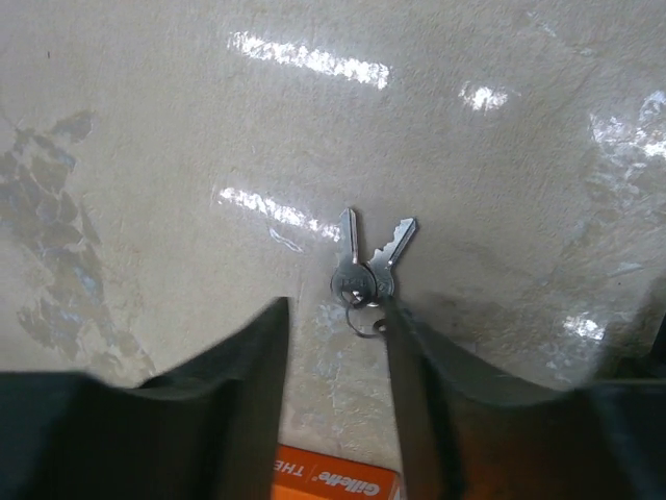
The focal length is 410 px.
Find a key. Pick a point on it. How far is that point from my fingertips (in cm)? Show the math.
Where the fingertips would meet: pixel (337, 305), depth ≈ 14.9 cm
Key: pixel (385, 257), depth ≈ 16.1 cm
Ahead = object depth − fingertip depth = 16.1 − 14.9 = 1.2 cm
Right of the fingertips ≈ 1.9 cm
Down from the fingertips ≈ -1.7 cm
Total distance = √(ahead² + right² + down²) = √(1.2² + 1.9² + (-1.7)²) = 2.8 cm
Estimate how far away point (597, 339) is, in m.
0.14
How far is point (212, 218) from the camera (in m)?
0.19
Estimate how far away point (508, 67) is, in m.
0.13
